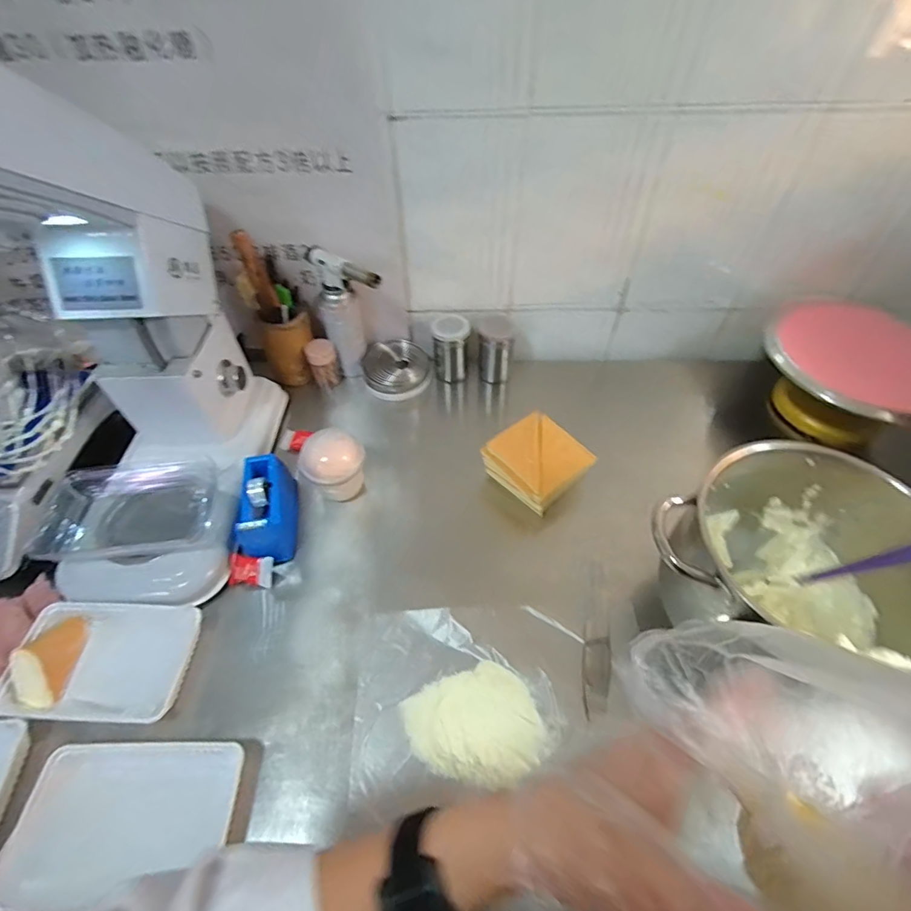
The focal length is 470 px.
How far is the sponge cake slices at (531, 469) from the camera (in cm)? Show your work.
Edges: (502, 431), (566, 491)
Physical size ≈ 13.5 cm
Size in pixels = √((566 − 502)² + (491 − 431)²) = 88 px
Depth = focal length × physical size ÷ size in pixels = 470 × 13.5 ÷ 88 = 72.1 cm
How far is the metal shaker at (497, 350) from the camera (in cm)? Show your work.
Edges: (495, 314), (495, 385)
Physical size ≈ 13.4 cm
Size in pixels = 385 − 314 = 71 px
Depth = focal length × physical size ÷ size in pixels = 470 × 13.4 ÷ 71 = 88.7 cm
